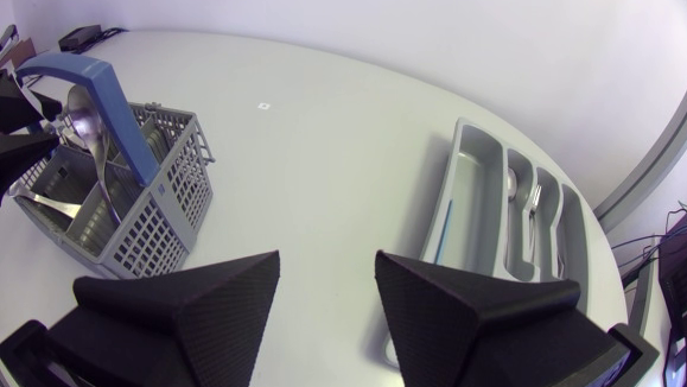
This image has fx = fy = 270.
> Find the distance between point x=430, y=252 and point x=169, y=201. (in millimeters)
237 mm
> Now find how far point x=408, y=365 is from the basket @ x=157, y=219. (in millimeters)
195 mm
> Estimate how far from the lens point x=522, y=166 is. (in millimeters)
376 mm
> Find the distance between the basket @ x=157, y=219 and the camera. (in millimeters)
172 mm
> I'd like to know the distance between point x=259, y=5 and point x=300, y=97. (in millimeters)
332 mm
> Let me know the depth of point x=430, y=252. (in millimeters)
249 mm
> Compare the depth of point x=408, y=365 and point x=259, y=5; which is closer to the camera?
point x=408, y=365
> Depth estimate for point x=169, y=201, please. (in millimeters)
181 mm
